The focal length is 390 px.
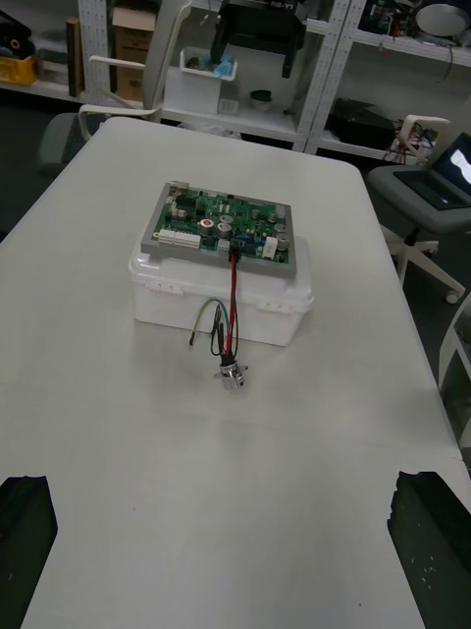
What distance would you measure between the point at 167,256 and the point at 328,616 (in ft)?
1.38

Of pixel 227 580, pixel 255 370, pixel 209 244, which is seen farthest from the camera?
pixel 255 370

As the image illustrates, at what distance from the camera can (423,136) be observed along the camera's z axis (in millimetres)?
2733

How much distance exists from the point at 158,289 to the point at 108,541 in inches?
11.45

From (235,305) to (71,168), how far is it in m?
0.62

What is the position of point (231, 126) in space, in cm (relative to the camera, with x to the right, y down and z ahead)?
(-0.7, -129.8, 266.4)

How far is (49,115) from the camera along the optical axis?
261.8cm

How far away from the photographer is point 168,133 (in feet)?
3.71

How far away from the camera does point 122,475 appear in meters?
0.43

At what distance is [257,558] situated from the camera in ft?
1.28

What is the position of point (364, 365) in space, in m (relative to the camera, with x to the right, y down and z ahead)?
(0.210, 0.083, 0.610)

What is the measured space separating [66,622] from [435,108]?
356.1cm

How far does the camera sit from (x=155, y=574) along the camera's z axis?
36.6cm

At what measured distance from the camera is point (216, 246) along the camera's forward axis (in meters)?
0.50

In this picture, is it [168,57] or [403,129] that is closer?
[168,57]

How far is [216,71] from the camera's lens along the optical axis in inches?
95.14

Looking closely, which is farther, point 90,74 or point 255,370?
point 90,74

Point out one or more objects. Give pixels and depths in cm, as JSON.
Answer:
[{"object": "plug", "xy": [234, 253], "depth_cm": 48.5}, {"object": "board", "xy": [222, 232], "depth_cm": 50.1}, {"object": "socket", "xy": [232, 375], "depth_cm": 51.0}]
